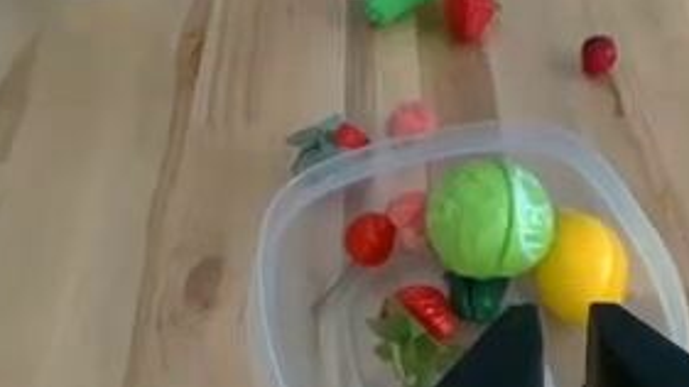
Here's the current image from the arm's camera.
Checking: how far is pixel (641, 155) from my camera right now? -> Around 430 mm.
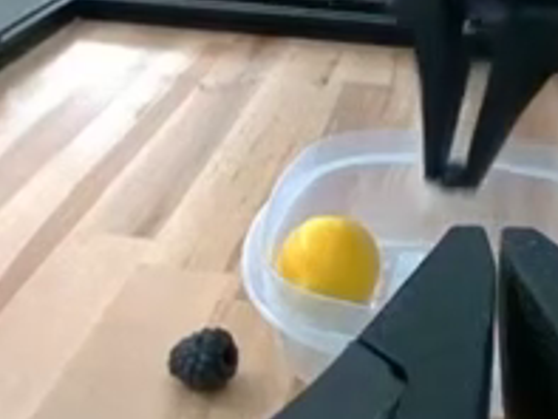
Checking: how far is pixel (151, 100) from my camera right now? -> Around 632 mm.
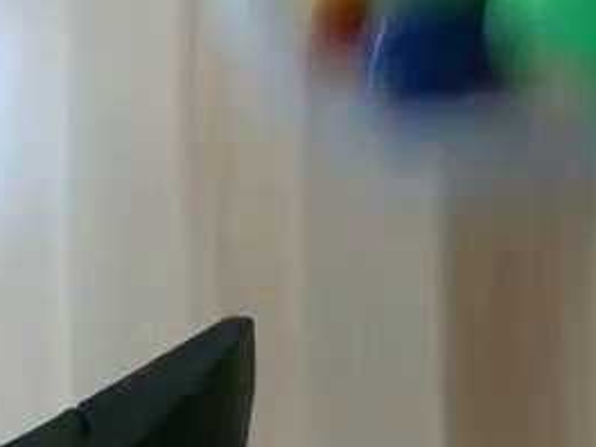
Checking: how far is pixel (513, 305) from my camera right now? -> Around 216 mm.
